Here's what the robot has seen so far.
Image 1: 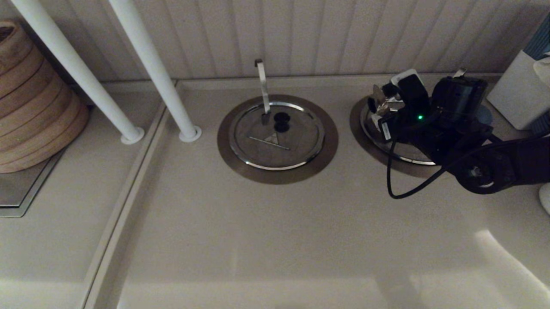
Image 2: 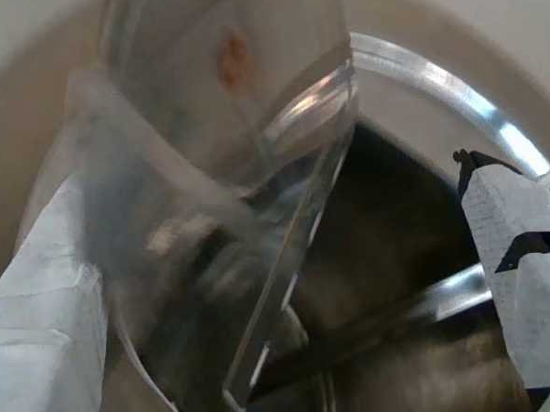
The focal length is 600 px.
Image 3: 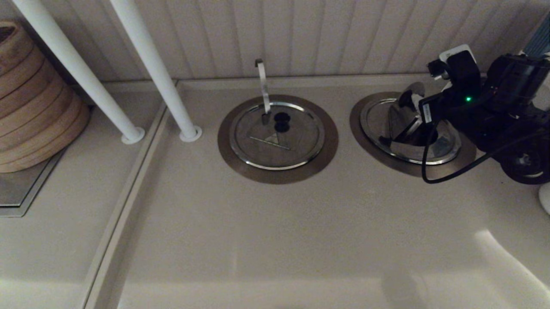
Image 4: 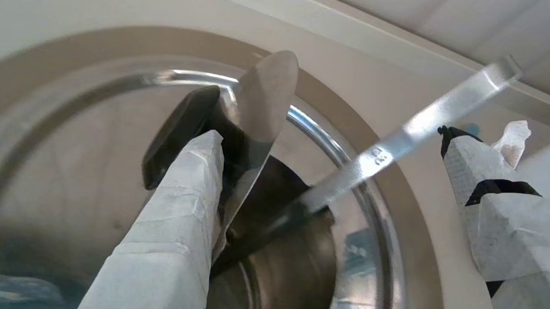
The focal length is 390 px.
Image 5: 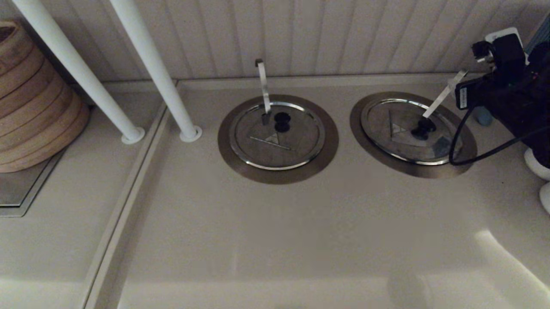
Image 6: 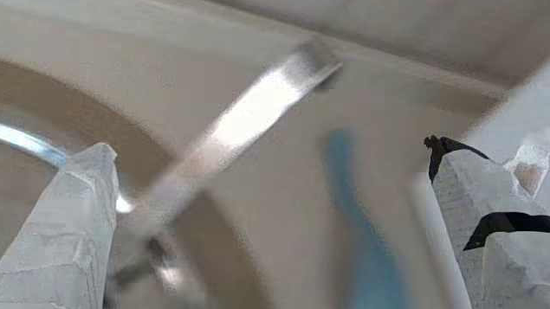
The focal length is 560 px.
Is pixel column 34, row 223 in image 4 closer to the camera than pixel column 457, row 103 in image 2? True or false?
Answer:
true
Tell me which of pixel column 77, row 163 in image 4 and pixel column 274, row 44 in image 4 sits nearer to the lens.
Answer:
pixel column 77, row 163 in image 4
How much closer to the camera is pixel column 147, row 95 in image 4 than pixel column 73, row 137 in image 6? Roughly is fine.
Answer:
36 millimetres
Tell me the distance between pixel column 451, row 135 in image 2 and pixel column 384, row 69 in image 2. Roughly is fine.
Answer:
42 millimetres
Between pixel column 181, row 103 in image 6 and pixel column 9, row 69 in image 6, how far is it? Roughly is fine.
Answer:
95 millimetres
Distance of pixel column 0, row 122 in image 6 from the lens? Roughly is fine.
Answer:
254 millimetres
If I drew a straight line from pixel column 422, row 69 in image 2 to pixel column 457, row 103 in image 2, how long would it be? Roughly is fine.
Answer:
22 millimetres
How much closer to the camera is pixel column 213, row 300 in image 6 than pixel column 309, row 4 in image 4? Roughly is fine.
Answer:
46 millimetres
